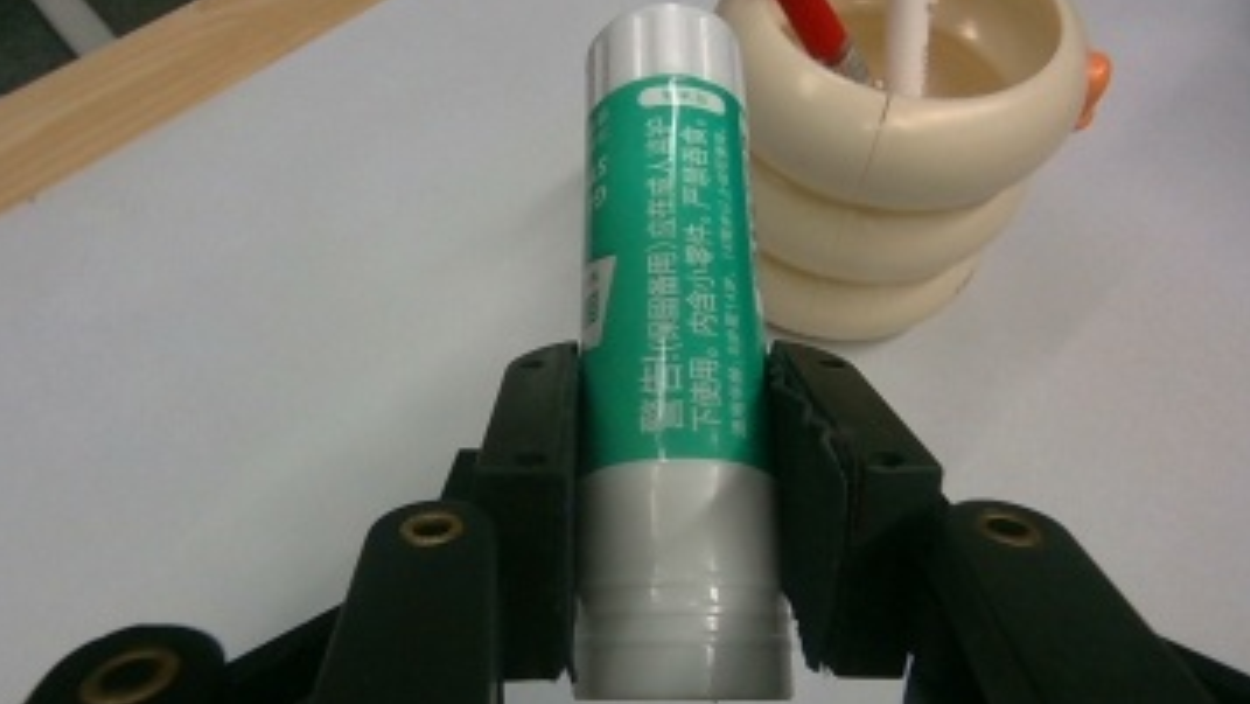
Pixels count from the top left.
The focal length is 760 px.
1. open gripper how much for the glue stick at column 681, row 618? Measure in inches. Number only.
0.9
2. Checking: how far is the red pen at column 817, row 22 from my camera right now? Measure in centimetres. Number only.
20.9
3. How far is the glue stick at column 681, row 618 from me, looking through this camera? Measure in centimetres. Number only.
8.2
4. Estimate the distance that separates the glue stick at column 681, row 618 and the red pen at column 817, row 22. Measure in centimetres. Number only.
18.5
